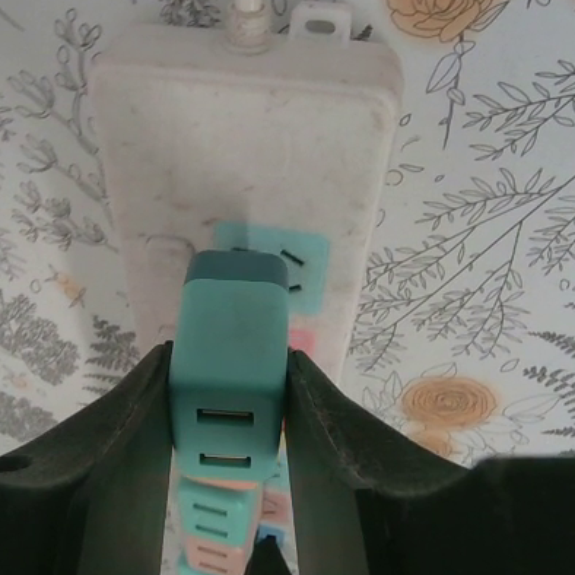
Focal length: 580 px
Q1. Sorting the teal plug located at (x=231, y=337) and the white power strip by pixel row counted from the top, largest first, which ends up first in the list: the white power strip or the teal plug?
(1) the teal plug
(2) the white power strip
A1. 1

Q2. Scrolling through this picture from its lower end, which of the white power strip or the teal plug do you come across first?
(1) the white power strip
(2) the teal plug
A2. 2

